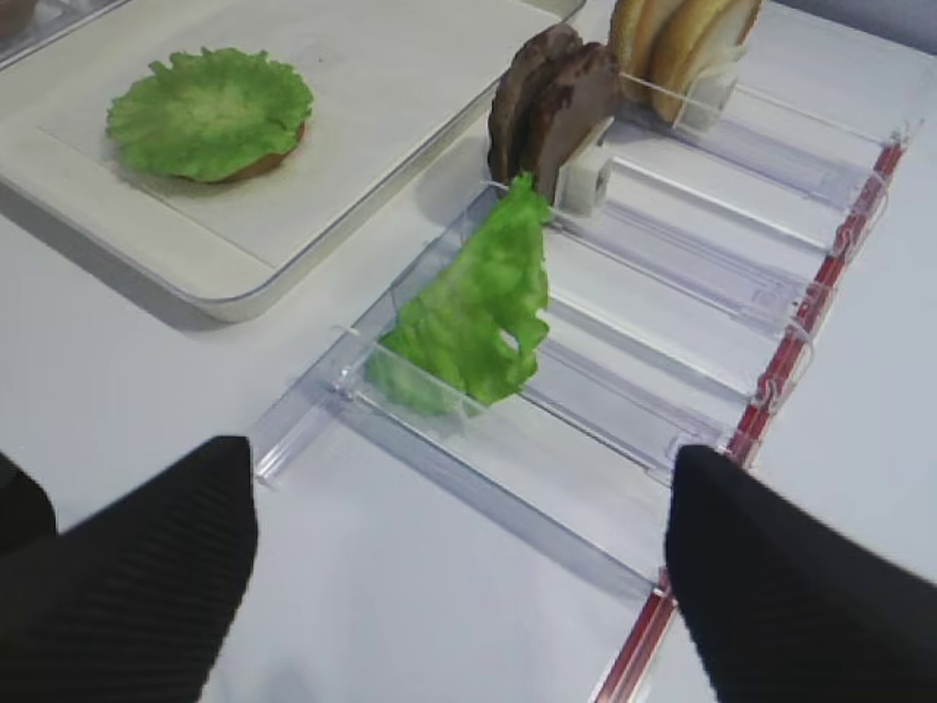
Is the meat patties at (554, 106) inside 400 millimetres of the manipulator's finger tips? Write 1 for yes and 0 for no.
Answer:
1
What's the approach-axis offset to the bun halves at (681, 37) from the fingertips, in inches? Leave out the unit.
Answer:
12.3
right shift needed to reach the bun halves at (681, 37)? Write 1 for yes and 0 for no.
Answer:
1
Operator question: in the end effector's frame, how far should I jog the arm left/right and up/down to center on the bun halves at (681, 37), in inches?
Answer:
right by 4.5 and up by 2.8
